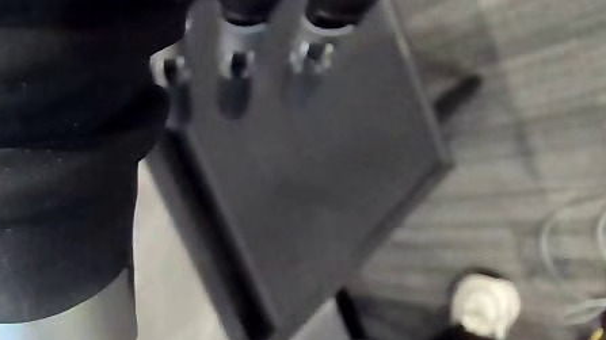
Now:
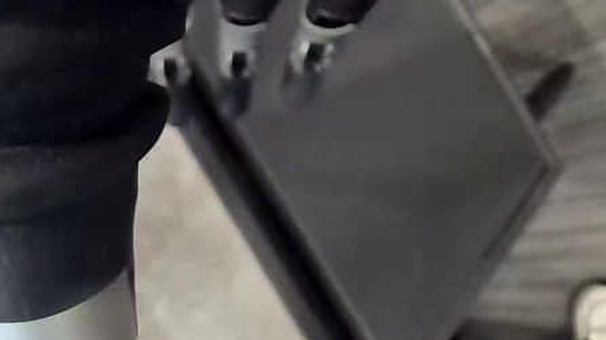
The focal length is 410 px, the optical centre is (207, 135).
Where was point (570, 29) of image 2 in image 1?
[484, 45]
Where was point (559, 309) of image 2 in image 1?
[440, 292]
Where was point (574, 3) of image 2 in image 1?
[490, 21]
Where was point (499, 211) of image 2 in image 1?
[394, 196]
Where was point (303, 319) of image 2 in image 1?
[204, 270]
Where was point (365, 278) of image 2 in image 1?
[266, 240]
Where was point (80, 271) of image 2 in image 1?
on the gripper
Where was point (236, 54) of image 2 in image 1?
on the gripper
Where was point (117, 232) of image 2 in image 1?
on the gripper
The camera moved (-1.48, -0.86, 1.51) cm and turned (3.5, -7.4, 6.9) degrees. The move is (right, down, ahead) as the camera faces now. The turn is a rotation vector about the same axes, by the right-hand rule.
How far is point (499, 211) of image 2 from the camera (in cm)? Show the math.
In image 1: (394, 196)
Lens distortion: small
Without the rotation = (394, 196) rotated by (-3.5, 7.4, -6.9) degrees = (473, 199)
Shift in x = 473 − 499 = -26 px
Pixels from centre = 473 − 207 = 266 px
Depth = (focal length × move right − pixels from centre × move ahead) / shift = (410 × (-1.48) − 266 × 1.51) / (-26) = (-606.8 − 401.66) / (-26) = -1008.46 / (-26) = 38.8 cm
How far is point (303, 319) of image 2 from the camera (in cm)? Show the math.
In image 1: (204, 270)
Lens distortion: small
Without the rotation = (204, 270) rotated by (-3.5, 7.4, -6.9) degrees = (276, 296)
Shift in x = 276 − 303 = -27 px
Pixels from centre = 276 − 207 = 69 px
Depth = (focal length × move right − pixels from centre × move ahead) / shift = (410 × (-1.48) − 69 × 1.51) / (-27) = (-606.8 − 104.19) / (-27) = -710.99 / (-27) = 26.3 cm
